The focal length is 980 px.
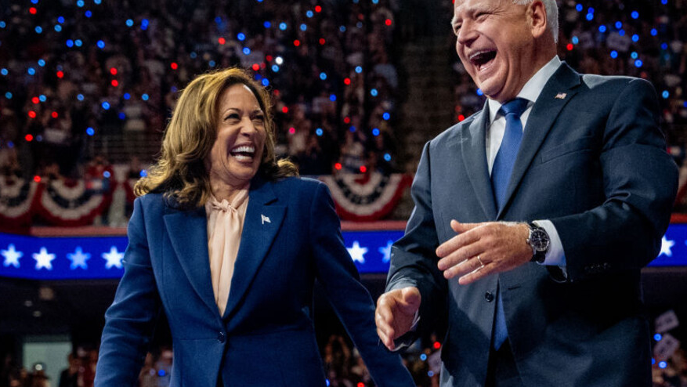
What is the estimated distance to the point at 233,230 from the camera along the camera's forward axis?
2.86 metres

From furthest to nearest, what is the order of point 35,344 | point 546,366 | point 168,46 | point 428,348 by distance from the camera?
point 35,344 > point 168,46 > point 428,348 > point 546,366

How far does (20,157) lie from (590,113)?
1196 cm

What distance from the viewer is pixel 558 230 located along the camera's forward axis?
185cm

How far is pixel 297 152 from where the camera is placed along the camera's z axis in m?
12.3

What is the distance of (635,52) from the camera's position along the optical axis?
46.8 ft

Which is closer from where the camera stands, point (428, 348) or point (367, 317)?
point (367, 317)

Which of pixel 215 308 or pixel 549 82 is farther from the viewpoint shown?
pixel 215 308

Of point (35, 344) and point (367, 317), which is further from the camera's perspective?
point (35, 344)

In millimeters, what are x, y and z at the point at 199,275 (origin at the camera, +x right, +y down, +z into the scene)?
(-400, 227, 2747)

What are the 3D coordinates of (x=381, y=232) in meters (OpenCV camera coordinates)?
(0.46, 0.47, 11.90)

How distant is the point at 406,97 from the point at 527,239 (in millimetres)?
13530

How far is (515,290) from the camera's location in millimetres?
2045

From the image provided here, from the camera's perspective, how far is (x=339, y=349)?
1219cm

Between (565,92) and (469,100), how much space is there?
37.0 ft

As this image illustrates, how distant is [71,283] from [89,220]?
3.68 feet

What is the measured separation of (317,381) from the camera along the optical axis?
2794mm

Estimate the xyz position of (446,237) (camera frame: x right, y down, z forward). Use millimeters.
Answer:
(234, 101, 2244)

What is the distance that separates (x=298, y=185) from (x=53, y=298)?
11.6 m

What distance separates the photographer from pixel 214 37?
1513 centimetres

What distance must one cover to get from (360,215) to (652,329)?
612cm

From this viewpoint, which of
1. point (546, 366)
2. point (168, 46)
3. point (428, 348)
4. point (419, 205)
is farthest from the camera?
point (168, 46)

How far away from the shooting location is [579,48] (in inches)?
558
